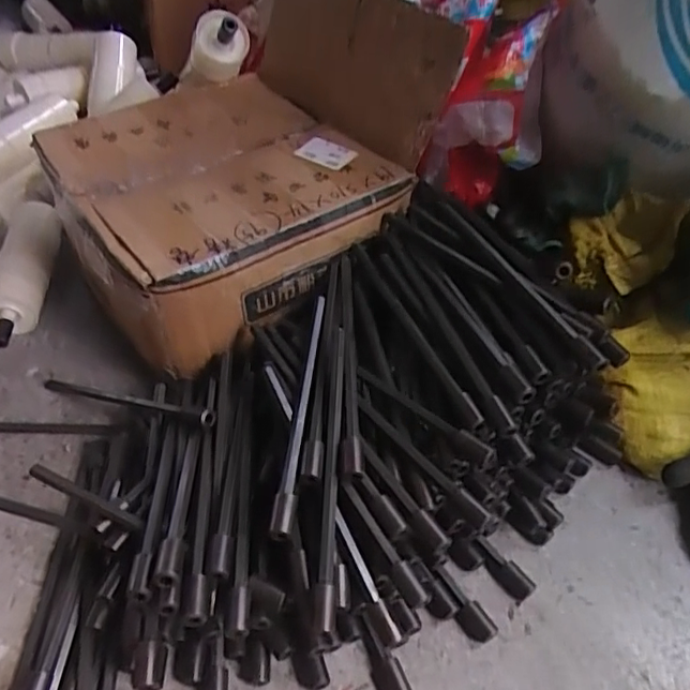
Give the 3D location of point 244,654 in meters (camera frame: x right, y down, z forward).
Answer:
(-0.079, 0.242, 0.475)

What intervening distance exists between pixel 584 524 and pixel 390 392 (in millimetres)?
249

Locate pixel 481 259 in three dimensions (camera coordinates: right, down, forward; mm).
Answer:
(127, -79, 561)

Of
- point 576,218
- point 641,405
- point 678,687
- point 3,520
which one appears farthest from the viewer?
point 576,218

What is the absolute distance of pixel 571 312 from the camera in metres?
0.529

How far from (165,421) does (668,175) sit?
60.5 centimetres

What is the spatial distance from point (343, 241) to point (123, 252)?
20.7cm

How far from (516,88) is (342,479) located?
44.2 centimetres

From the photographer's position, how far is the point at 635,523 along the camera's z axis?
0.584 meters

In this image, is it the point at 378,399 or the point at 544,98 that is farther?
the point at 544,98

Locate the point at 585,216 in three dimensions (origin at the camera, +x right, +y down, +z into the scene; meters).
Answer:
(0.270, -0.143, 0.678)

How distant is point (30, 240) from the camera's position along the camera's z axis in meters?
0.741

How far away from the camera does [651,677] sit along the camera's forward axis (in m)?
0.489

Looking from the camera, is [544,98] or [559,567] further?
[544,98]

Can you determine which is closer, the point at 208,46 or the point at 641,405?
the point at 641,405

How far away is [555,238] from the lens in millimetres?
697

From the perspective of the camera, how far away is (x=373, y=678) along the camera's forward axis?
0.478m

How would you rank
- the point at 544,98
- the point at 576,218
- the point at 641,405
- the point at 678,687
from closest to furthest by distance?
the point at 678,687
the point at 641,405
the point at 576,218
the point at 544,98

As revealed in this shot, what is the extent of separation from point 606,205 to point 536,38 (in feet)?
0.657

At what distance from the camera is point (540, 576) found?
0.540 meters

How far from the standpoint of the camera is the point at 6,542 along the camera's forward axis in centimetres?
53.9

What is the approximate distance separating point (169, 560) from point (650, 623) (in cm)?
40.6

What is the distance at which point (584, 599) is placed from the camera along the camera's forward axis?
1.737 ft
